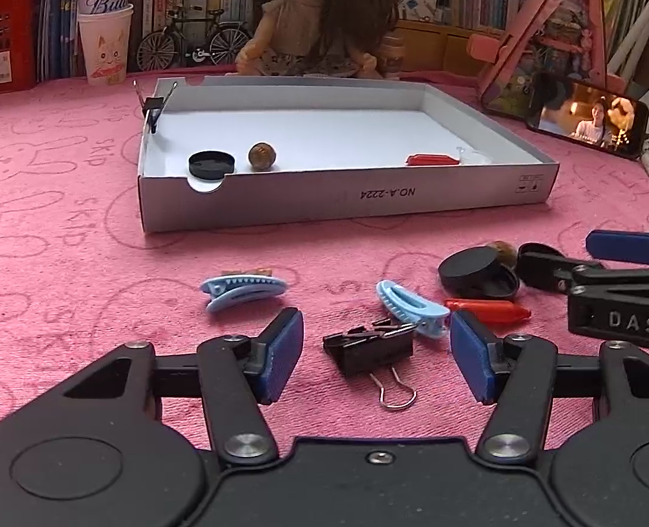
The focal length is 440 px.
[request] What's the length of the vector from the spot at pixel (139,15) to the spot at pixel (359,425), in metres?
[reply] 0.612
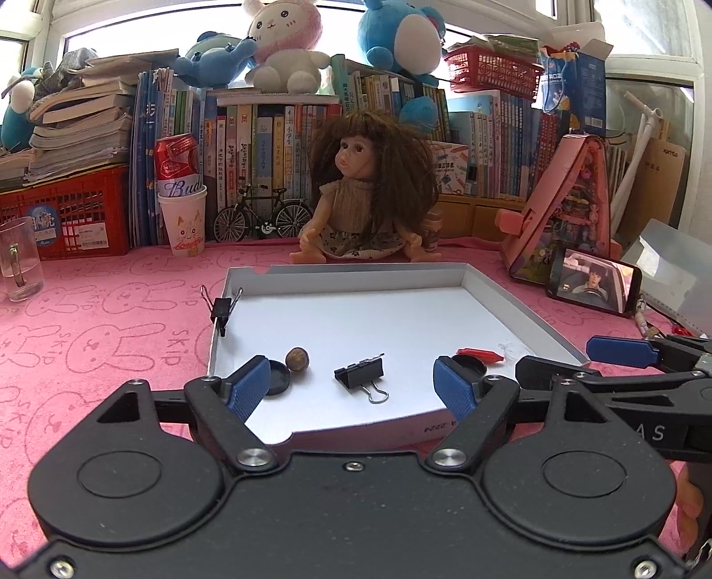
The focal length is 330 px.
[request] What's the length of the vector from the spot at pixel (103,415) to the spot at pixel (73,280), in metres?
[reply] 0.444
